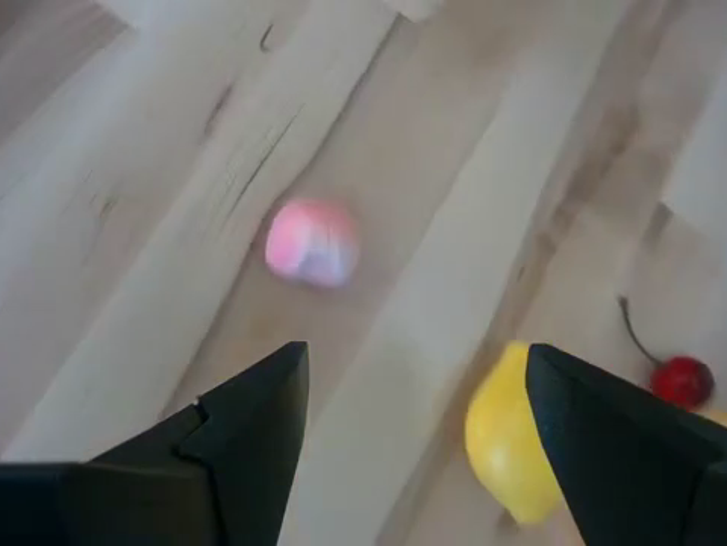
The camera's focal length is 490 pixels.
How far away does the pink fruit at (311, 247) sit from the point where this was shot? 16.2 centimetres
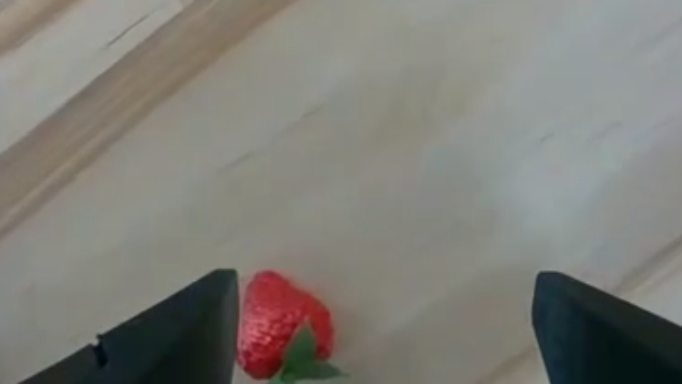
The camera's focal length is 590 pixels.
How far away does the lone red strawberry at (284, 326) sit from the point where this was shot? 17.6 centimetres
